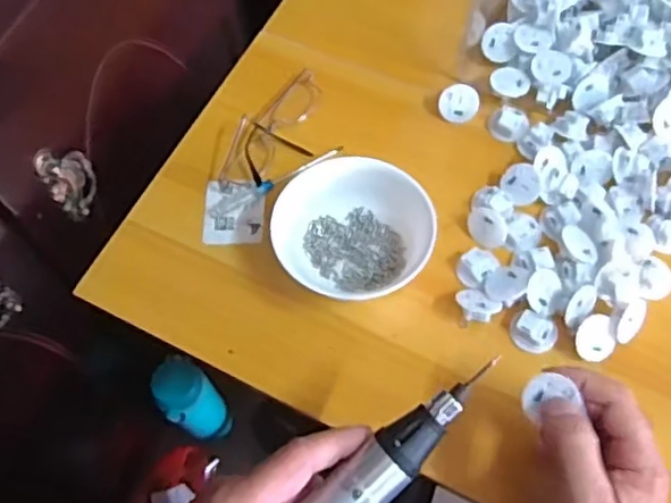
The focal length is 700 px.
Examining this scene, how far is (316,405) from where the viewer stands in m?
0.495

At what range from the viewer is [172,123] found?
2.150 feet

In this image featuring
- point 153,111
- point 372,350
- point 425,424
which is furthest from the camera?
point 153,111

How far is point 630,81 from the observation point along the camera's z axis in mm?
570

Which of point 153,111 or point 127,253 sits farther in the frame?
point 153,111

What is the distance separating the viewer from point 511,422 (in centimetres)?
47.4

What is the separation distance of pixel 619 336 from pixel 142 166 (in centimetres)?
41.6

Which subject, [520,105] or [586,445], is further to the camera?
[520,105]

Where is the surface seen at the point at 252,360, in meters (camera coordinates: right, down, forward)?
(-0.060, 0.079, 0.513)

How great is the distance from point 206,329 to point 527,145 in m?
0.294

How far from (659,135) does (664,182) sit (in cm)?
3.6

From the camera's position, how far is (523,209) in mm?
548

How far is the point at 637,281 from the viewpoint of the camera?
50.6 centimetres

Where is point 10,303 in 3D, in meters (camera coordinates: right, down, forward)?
(-0.247, 0.040, 0.534)

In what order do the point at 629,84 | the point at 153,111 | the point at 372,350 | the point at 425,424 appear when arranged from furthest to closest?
the point at 153,111
the point at 629,84
the point at 372,350
the point at 425,424

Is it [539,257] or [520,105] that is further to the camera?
[520,105]

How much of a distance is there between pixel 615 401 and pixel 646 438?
24 millimetres

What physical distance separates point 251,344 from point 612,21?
39.8 centimetres

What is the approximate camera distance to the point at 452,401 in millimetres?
381

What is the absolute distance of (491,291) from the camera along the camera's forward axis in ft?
1.691

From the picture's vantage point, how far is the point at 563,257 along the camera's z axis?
0.523 m

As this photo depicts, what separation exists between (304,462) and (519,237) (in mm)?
254

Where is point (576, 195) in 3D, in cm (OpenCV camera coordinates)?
(18.5, -4.3, 54.2)
